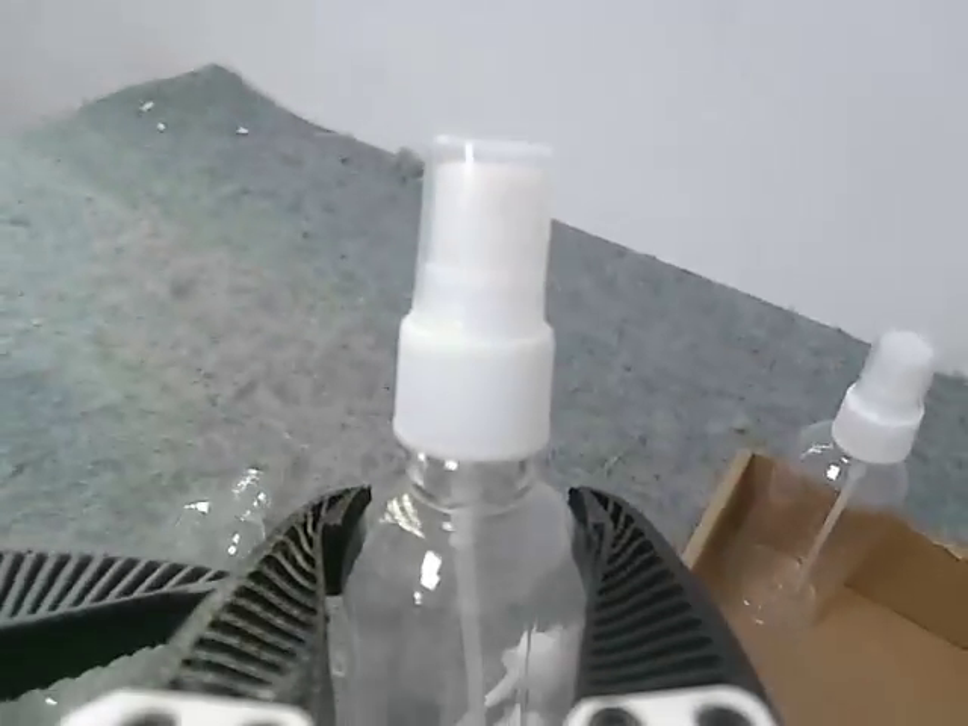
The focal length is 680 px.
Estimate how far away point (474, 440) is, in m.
0.100
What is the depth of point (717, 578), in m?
0.348
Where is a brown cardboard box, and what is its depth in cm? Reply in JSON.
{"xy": [882, 661], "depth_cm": 32.4}
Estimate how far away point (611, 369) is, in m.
0.449
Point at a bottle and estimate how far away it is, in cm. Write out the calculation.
Pixel: (819, 518)
Edges: (747, 610), (932, 361)
Size in the image = √((932 − 747)² + (610 − 361)²) = 310 px
Actual size ≈ 14.5 cm
Depth = focal length × actual size / size in the image = 680 × 14.5 / 310 = 31.8 cm
